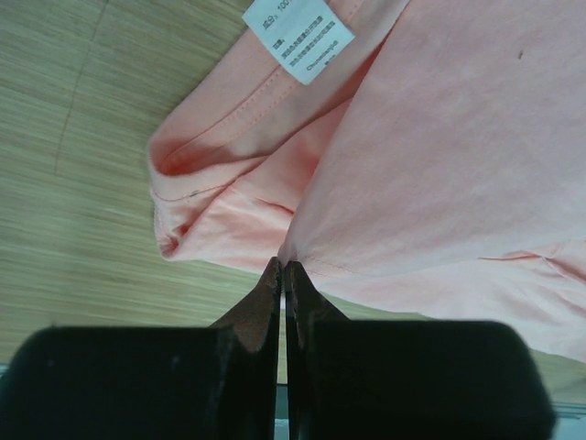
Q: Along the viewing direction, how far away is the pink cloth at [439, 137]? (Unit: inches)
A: 6.7
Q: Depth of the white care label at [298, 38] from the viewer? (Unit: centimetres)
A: 12.5
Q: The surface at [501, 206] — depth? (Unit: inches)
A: 7.8
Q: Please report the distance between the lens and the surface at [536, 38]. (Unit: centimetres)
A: 14.5
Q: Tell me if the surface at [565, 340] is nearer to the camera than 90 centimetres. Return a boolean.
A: True
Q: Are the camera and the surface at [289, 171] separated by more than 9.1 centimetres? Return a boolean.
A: True
